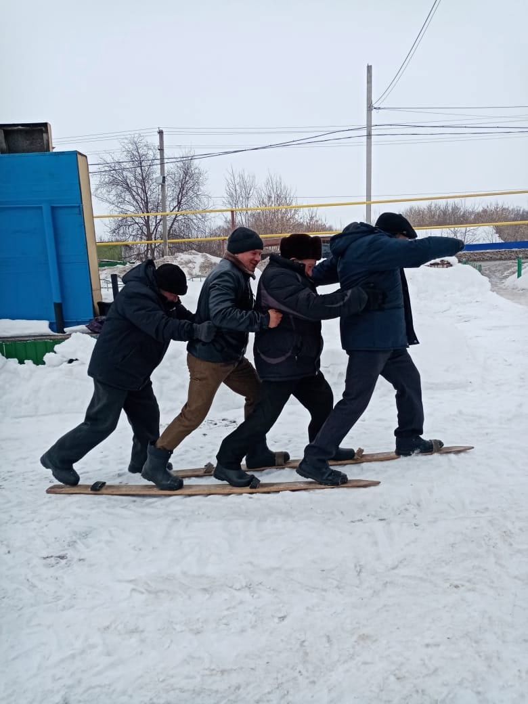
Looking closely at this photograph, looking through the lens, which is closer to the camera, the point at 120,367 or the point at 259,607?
the point at 259,607

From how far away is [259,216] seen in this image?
55.4 feet

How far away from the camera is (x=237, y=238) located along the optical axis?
344 centimetres

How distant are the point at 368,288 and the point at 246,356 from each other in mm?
3361

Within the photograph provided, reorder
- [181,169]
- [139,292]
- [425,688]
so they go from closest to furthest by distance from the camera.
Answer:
[425,688]
[139,292]
[181,169]

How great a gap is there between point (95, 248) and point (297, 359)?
211 inches

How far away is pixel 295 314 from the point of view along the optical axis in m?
3.38

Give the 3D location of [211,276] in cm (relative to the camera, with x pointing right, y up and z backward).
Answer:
(-33, 47, -341)

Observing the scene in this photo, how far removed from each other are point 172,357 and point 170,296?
2.84 metres

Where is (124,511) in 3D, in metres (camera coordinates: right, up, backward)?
(-0.84, -0.96, -3.31)

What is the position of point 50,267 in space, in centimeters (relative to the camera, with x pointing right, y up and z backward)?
(-297, 118, -764)

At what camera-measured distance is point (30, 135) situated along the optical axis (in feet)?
26.6

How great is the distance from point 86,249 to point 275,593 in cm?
635

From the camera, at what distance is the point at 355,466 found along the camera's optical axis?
3854 millimetres

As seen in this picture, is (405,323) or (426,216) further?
(426,216)

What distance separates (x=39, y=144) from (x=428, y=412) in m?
6.80

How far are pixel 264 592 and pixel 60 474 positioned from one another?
5.92ft

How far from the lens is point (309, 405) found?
12.5 feet

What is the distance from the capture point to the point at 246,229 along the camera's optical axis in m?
3.45

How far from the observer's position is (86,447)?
141 inches

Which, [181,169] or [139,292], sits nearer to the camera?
[139,292]

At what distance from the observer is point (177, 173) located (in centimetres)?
2688

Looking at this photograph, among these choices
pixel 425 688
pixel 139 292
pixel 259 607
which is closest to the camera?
pixel 425 688
